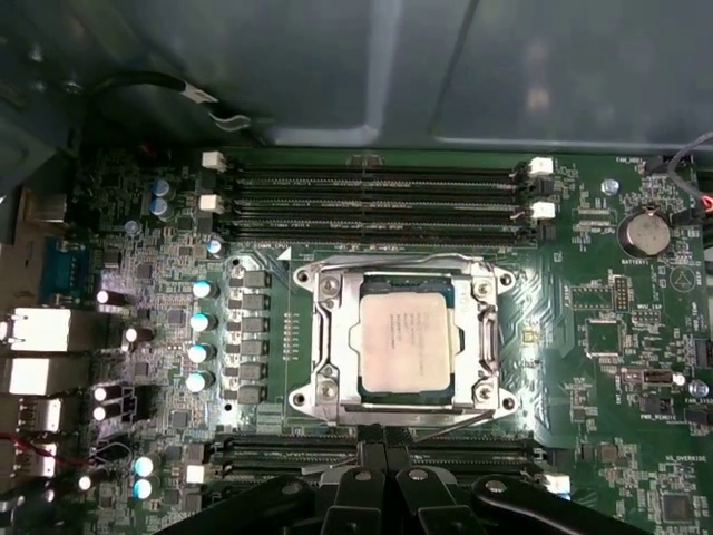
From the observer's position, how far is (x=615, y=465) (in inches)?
7.66

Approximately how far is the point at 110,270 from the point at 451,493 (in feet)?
0.59

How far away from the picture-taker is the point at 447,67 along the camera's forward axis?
151mm

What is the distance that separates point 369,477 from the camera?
0.11 m

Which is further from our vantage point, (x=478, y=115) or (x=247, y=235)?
(x=247, y=235)

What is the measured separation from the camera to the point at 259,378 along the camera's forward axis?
0.632 ft

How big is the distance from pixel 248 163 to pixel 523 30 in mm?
131

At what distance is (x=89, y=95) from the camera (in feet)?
0.52

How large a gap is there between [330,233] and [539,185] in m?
0.10

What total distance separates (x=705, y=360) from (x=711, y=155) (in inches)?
3.93

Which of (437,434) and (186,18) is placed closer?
(186,18)

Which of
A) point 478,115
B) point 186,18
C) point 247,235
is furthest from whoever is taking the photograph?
point 247,235

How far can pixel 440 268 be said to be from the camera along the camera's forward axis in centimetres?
20.4

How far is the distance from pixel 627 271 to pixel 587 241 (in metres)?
0.02

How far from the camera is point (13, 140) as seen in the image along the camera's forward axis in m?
0.15

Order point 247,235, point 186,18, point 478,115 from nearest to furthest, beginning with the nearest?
1. point 186,18
2. point 478,115
3. point 247,235

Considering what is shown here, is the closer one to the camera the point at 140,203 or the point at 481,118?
the point at 481,118

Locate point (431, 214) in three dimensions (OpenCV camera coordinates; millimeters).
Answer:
(35, -27, 206)

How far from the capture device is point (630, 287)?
0.20 meters

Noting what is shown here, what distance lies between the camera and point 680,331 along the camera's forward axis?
0.665ft

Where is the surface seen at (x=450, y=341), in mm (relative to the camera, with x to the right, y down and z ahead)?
(42, 30, 195)

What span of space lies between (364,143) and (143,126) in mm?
99

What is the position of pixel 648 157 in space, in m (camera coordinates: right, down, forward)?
(0.143, -0.056, 0.212)
